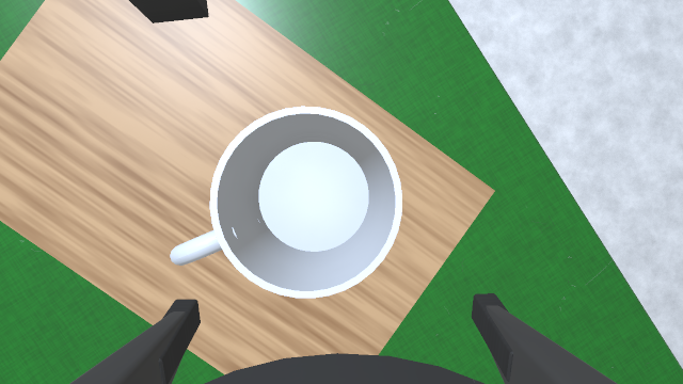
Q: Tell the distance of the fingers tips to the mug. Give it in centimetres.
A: 13.3
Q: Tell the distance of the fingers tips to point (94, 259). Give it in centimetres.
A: 20.6
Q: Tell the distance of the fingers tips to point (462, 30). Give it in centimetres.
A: 22.0
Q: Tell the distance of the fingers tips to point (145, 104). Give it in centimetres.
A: 20.6
